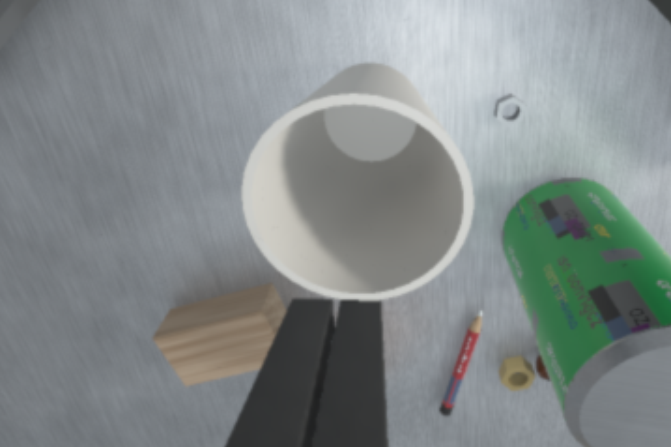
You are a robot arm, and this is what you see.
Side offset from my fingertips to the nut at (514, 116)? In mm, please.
right 65mm
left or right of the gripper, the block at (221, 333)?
left
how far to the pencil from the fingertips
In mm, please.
245mm
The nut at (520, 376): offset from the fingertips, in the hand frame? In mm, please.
right 90mm; down 181mm; forward 179mm
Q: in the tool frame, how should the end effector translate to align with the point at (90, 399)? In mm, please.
left 202mm; down 209mm
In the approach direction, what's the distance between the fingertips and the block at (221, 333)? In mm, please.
148mm
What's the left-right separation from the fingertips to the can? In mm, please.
right 83mm
